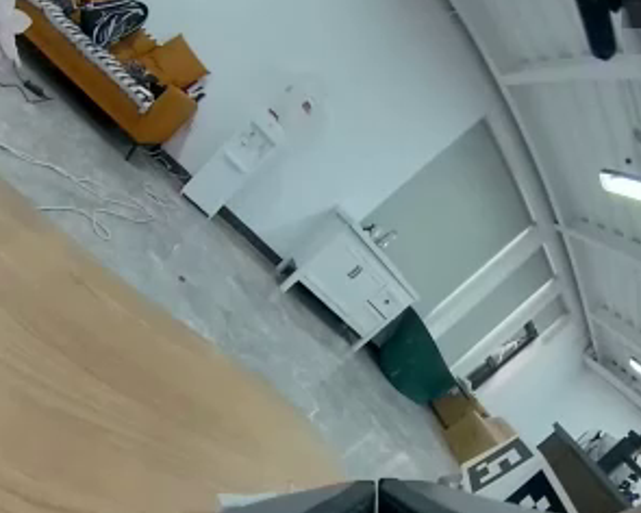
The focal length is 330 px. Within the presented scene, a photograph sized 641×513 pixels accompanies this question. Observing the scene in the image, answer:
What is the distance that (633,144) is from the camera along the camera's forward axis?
189.6cm

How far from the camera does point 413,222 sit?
324.0cm

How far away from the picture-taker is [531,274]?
12.396 feet

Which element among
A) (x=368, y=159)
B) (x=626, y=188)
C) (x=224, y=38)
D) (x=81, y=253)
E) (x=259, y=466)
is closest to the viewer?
(x=259, y=466)

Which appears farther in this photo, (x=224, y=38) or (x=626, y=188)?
(x=224, y=38)

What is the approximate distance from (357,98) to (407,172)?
801 mm

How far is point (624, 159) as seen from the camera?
207.3 centimetres

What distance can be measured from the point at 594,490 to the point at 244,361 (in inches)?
50.94

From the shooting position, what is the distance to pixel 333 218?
9.338 feet

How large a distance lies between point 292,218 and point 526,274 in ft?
10.099

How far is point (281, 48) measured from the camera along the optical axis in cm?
250.6

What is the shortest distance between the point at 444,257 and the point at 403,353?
1183 mm

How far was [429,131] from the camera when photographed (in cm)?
292.7

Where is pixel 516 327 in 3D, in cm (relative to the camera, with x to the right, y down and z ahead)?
(266.9, 89.6, 390.1)

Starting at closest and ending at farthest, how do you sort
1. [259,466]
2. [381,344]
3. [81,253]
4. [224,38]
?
[259,466]
[81,253]
[224,38]
[381,344]

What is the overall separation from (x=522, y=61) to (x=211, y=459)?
3.503 meters

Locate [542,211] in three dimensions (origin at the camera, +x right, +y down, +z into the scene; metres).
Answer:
(2.625, -0.643, 3.452)

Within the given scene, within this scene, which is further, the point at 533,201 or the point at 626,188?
the point at 533,201

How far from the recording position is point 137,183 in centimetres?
193.5

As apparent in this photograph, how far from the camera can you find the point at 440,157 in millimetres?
3053

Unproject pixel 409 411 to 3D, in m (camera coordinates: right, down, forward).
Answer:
(0.828, 1.470, 2.785)

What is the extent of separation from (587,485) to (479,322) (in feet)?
13.014
